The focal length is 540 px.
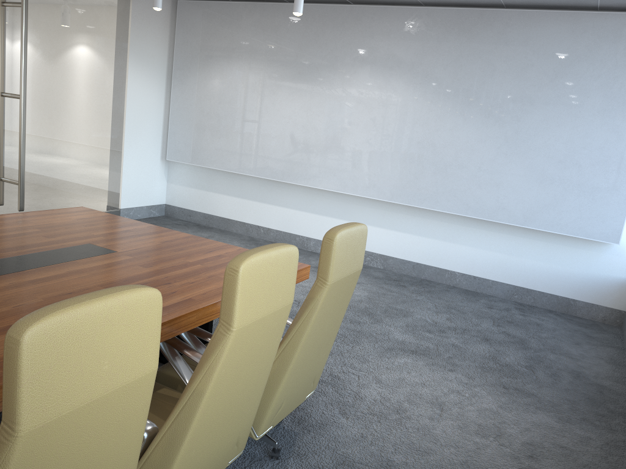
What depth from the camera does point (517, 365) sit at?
15.9 ft

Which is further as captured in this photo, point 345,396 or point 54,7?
point 54,7

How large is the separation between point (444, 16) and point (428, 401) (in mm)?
4765

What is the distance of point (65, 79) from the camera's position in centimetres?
708

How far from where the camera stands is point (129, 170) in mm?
8392

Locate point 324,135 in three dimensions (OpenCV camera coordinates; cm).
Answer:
(17, -138, 753)

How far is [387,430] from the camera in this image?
11.5ft

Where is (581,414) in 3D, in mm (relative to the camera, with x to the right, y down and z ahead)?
(2016, 1358, 4076)

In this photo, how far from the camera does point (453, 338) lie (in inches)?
209

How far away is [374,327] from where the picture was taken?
5.32 meters

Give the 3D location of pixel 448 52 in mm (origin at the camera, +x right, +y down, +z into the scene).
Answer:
(1660, -2237, 6647)

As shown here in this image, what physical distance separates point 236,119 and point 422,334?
451cm

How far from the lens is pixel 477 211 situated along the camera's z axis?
674cm

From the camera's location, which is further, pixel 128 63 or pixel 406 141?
pixel 128 63

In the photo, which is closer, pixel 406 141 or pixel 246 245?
pixel 406 141

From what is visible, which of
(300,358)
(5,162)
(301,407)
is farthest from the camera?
(5,162)

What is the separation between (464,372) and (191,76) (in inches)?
243

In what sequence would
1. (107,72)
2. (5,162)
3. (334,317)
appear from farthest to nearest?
(107,72), (5,162), (334,317)

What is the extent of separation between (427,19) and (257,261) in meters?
5.74

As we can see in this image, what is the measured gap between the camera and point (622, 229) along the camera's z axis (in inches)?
238

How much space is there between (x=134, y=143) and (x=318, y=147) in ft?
9.65

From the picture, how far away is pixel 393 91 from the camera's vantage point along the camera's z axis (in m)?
7.02

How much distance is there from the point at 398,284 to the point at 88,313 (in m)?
5.90
